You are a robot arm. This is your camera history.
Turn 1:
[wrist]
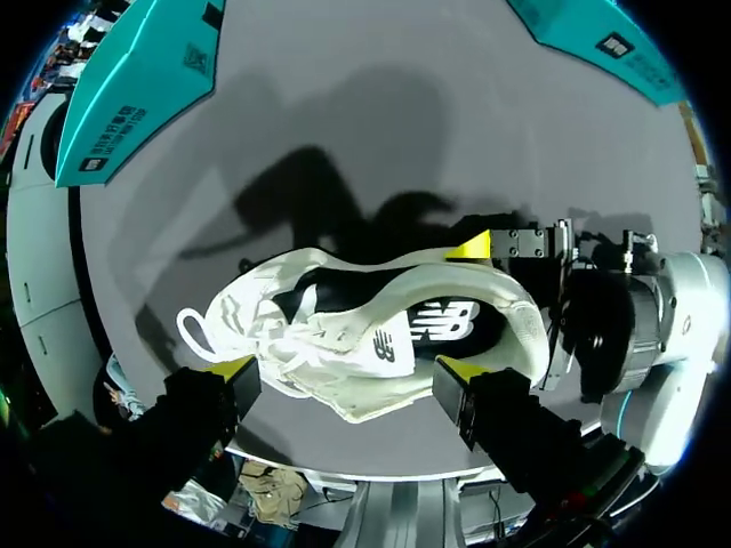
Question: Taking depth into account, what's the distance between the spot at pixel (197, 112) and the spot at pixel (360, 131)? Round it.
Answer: Around 22 cm.

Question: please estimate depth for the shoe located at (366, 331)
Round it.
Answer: Maybe 13 cm.

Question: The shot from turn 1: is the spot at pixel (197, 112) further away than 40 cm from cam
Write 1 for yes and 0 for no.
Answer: 0

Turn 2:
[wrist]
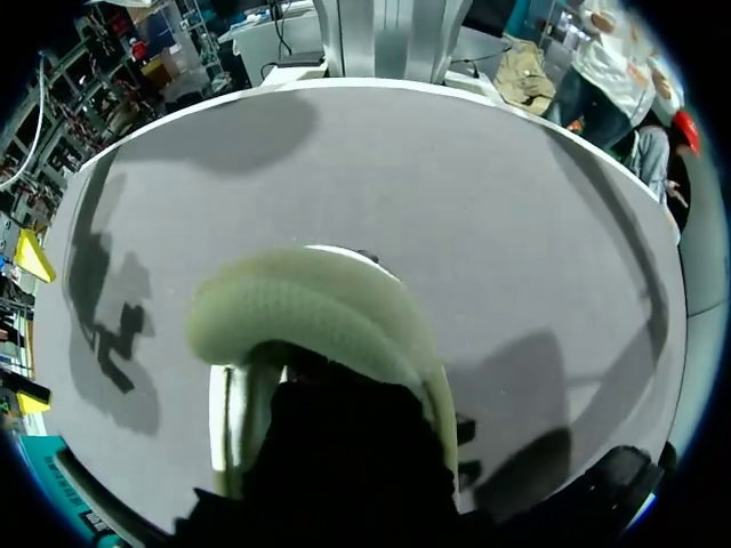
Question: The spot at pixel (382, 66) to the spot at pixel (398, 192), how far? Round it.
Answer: 46 cm or so.

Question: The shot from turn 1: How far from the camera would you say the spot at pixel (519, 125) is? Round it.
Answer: 16 cm or so.

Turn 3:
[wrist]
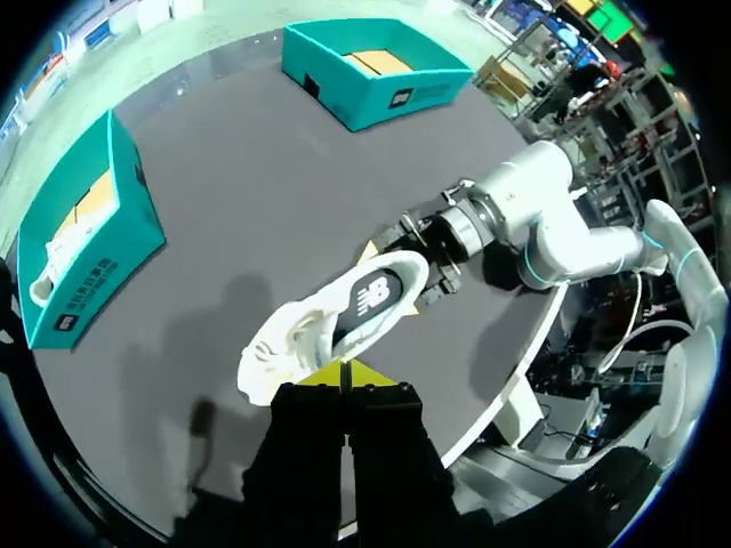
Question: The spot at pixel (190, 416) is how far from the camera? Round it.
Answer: Estimated at 27 cm.

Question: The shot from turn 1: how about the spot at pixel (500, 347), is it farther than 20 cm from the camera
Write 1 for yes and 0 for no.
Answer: 0

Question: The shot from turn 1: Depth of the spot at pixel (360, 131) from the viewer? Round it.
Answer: Roughly 19 cm from the viewpoint.

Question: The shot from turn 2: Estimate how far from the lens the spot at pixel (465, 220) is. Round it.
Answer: 17 cm or so.

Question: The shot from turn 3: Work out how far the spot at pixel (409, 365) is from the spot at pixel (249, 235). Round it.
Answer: 33 cm or so.

